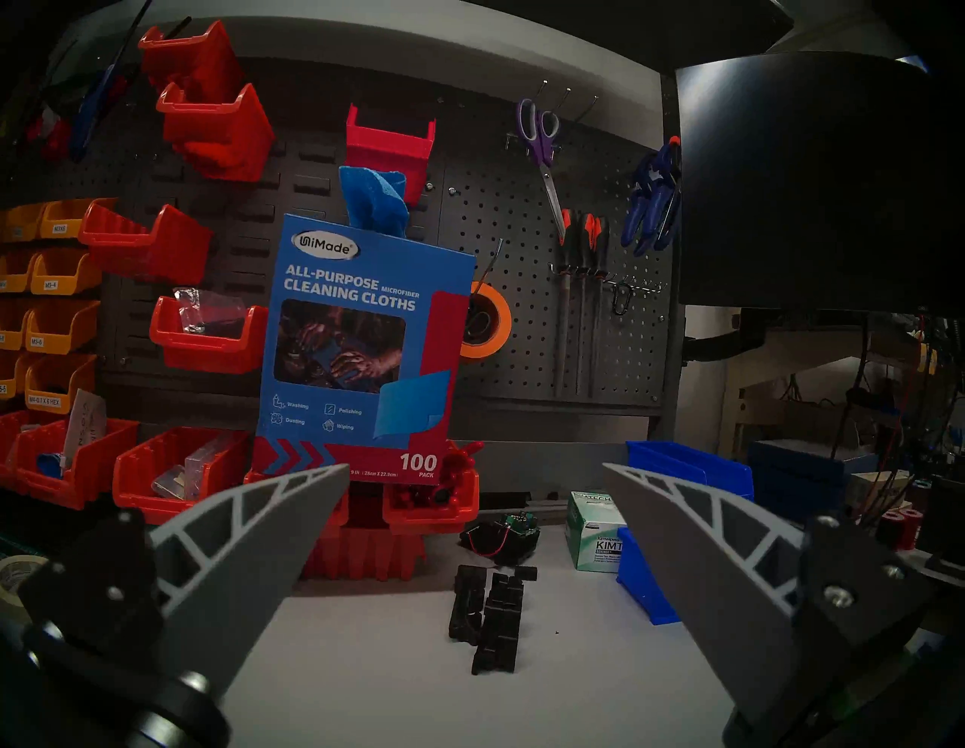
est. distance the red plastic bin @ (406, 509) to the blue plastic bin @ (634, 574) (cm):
29.2
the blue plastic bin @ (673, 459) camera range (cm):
52.7
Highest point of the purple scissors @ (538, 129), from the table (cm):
65.1
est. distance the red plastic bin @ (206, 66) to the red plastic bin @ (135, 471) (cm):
47.9
